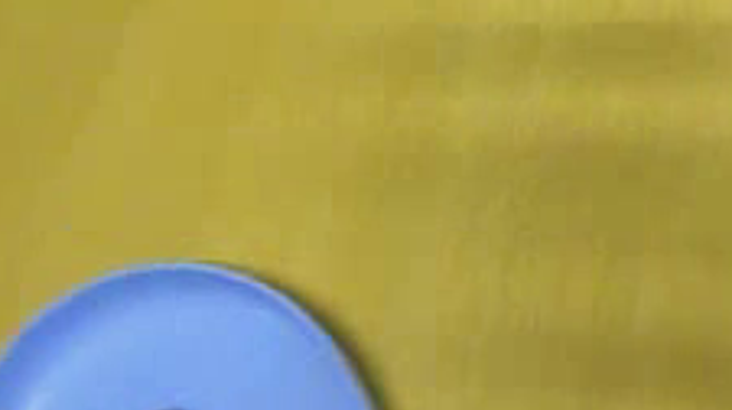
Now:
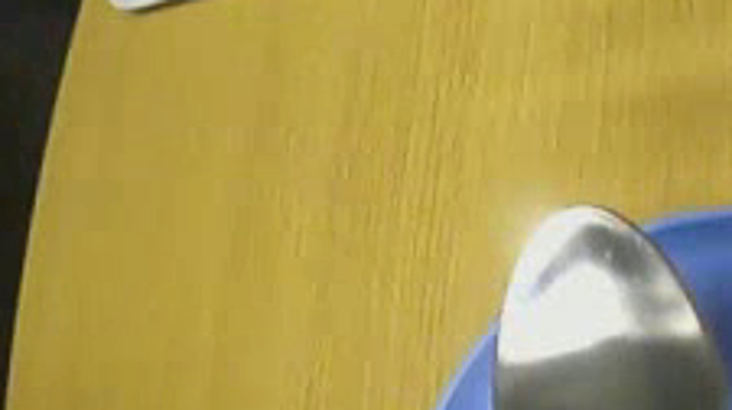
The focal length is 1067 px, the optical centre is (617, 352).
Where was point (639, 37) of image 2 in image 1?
[205, 119]
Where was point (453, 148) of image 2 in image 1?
[56, 176]
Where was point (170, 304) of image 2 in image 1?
out of view
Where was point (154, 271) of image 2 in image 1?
out of view
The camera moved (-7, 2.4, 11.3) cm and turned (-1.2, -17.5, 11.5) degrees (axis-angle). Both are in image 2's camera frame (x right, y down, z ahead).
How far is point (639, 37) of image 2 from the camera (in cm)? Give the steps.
Same point in image 1: (205, 119)
Lens distortion: too large to triangulate
Estimated depth ≈ 35.4 cm
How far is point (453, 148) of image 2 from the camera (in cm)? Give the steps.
Same point in image 1: (56, 176)
Lens distortion: too large to triangulate
Estimated depth ≈ 39.0 cm
